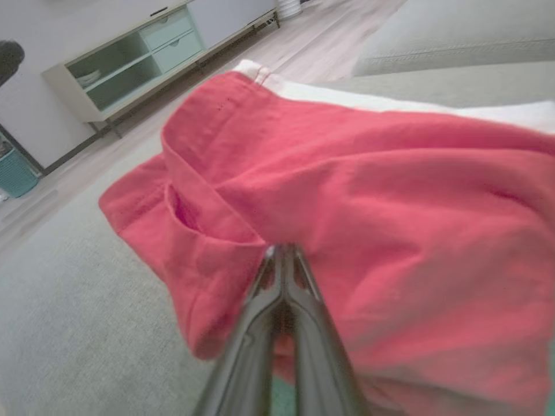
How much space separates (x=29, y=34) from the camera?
1.737 meters

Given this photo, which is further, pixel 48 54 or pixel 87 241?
pixel 48 54

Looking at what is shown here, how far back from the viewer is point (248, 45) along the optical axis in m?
2.733

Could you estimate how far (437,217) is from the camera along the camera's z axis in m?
0.084

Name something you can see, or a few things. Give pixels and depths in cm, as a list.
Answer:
- teal bin (8, 170): 172.0 cm
- sideboard (141, 64): 207.9 cm

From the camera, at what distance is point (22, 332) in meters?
0.233

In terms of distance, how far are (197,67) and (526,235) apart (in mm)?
2860

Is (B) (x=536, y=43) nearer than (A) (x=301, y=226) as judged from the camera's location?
No

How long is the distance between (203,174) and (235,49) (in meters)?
3.067

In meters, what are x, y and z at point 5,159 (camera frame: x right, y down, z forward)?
(-1.637, -0.296, 1.701)

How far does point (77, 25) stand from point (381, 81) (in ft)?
7.862

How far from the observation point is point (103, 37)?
205.1 cm

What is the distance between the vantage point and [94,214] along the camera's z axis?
0.318m

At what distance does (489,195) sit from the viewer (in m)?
0.088

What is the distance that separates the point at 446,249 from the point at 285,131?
8.4 cm

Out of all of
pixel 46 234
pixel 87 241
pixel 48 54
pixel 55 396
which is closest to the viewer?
pixel 55 396

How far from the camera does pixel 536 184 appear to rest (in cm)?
8.7

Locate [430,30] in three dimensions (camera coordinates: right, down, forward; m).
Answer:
(0.240, -0.277, 0.456)
